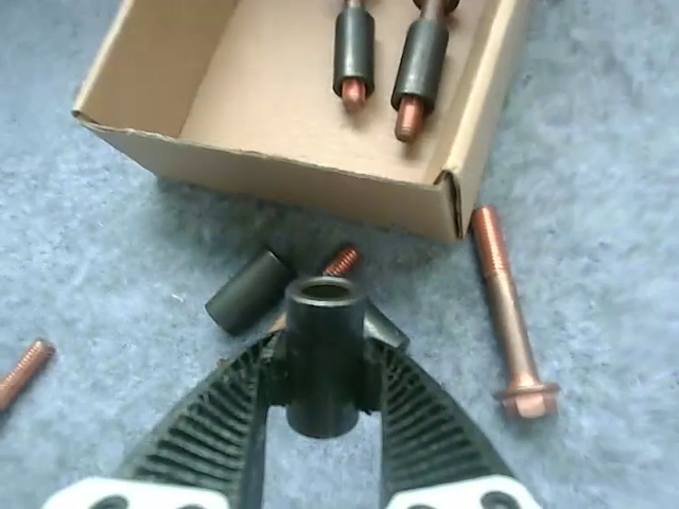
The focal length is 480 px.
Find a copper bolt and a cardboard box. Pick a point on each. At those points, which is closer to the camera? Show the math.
Copper bolt: pixel (526, 398), depth ~ 14.9 cm
Cardboard box: pixel (210, 90), depth ~ 23.8 cm
Comparison: 14.9 < 23.8
Closer to the camera: copper bolt
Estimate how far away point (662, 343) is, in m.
0.155
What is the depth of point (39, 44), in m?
0.291
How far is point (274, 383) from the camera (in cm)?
11.2
